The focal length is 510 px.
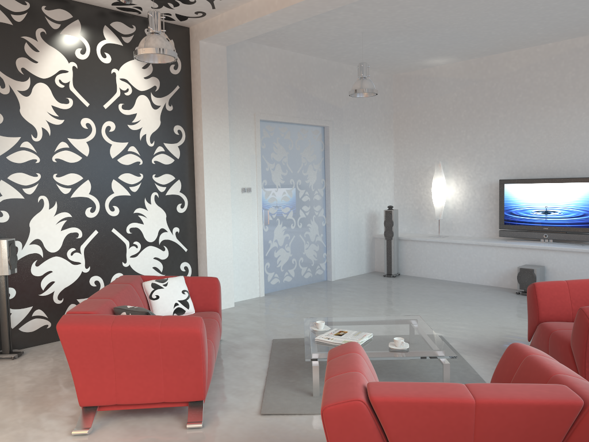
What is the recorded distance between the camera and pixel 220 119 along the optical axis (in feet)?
20.9

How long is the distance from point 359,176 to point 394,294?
2394mm

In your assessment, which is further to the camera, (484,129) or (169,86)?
(484,129)

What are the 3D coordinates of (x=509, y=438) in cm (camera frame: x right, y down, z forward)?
(81, 82, 191)

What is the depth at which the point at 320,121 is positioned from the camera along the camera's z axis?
7.90 m

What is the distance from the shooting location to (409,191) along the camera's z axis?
914 cm

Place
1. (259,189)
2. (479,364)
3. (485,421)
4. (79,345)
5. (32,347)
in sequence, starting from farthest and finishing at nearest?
1. (259,189)
2. (32,347)
3. (479,364)
4. (79,345)
5. (485,421)

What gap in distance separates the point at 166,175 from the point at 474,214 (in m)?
5.00

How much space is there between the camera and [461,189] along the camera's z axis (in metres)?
8.44

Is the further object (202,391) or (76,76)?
(76,76)

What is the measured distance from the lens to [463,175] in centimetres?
840

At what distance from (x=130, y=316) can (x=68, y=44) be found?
3312 mm

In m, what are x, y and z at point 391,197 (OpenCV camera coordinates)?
(1.79, -0.43, 9.34)

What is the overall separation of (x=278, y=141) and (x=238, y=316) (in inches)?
106

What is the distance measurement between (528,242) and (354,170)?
289cm

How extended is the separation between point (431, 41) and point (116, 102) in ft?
14.1

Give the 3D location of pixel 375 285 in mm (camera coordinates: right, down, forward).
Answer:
(1231, 985, 7768)

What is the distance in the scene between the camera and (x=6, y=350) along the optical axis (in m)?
4.76

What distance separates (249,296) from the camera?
23.1ft

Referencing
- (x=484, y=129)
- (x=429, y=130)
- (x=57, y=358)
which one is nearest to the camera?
(x=57, y=358)

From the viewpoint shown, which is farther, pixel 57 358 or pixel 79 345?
pixel 57 358

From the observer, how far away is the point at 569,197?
7045 millimetres

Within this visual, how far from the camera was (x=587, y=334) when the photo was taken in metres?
3.36
